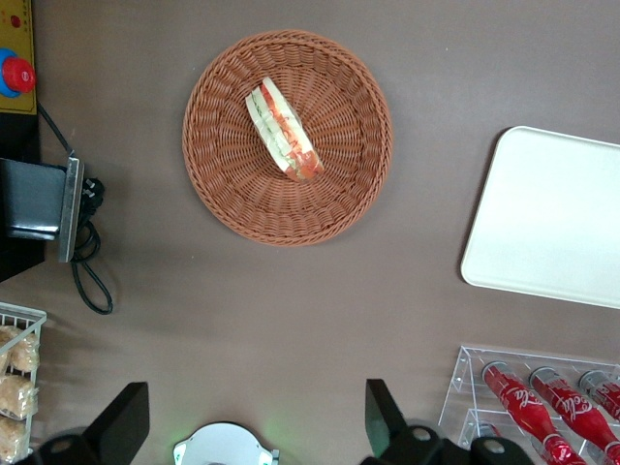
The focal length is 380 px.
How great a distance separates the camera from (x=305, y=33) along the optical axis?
499 mm

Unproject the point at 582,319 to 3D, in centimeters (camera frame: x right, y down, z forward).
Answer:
(48.2, 14.6, 66.6)

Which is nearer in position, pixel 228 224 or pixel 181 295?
pixel 228 224

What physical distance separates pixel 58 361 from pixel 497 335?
784mm

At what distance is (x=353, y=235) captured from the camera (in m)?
0.618

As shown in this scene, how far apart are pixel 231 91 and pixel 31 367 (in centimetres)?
53.7

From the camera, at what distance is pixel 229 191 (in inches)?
22.78

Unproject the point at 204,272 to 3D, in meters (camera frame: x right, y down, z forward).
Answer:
(-0.180, 0.059, 0.628)

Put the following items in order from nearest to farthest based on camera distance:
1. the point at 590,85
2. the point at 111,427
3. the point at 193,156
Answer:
1. the point at 111,427
2. the point at 193,156
3. the point at 590,85

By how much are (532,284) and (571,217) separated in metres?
0.127

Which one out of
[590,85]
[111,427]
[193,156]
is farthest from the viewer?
[590,85]

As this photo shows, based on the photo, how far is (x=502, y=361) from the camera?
682 millimetres

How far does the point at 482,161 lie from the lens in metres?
0.593

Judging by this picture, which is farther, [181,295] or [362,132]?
[181,295]

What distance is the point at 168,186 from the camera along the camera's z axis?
59.0 centimetres

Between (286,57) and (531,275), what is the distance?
534 mm

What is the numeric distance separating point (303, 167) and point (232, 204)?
0.133m

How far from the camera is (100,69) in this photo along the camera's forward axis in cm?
54.6

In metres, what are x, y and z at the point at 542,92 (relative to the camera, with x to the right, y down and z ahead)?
(0.350, -0.221, 0.570)

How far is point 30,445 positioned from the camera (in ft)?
2.308

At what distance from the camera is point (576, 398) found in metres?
0.591

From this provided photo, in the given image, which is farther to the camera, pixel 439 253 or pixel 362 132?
pixel 439 253

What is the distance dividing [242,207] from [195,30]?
0.263 meters
